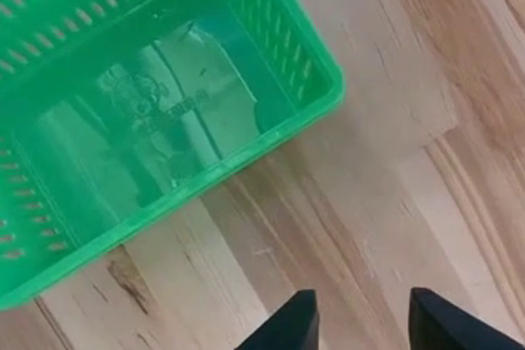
Relative to my fingertips, how far to the side is the green basket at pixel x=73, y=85? No need to be exact. Tell me briefly.
=> Something like 13 cm left.
How far forward is the green basket, measured from the fingertips along where the gripper points? No need to be exact. Tell me briefly.
=> Around 14 cm to go.
Figure out if the end effector must move up or down in its own image frame to point at the green basket. Tell me briefly.
=> Up.
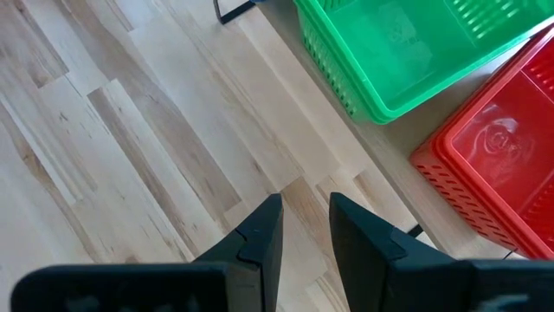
Relative to my fingertips, how far to the side is the red basket at pixel x=483, y=159? No need to be exact. Tell me briefly.
=> Something like 16 cm right.
How far forward is the red basket at pixel x=483, y=159, measured from the fingertips along where the gripper points? No need to be exact. Tell me briefly.
=> Around 12 cm to go.
Figure out if the end effector must move up or down in its own image frame to point at the green basket at pixel x=393, y=48. Tell me briefly.
=> Up.
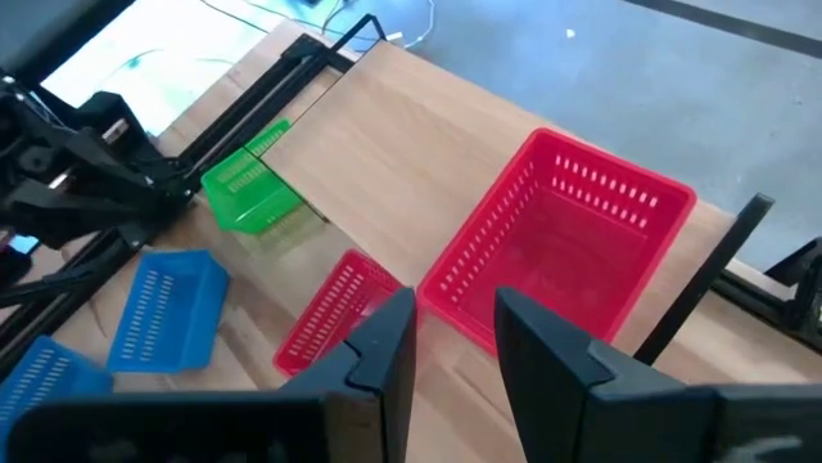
Relative to my fingertips, how far to the side is the red basket at pixel x=567, y=233? No need to be exact. Tell me briefly.
=> Something like 10 cm right.
How far forward is the red basket at pixel x=567, y=233, measured from the fingertips along where the gripper points? No need to be exact. Tell me briefly.
=> Around 20 cm to go.
